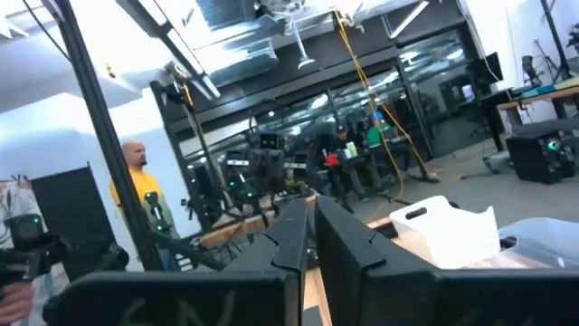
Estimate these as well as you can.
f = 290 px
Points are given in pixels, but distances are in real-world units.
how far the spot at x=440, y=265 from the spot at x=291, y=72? 4.71 m
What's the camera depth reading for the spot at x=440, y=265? 0.53 m
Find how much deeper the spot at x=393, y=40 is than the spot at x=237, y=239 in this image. 3.02 m
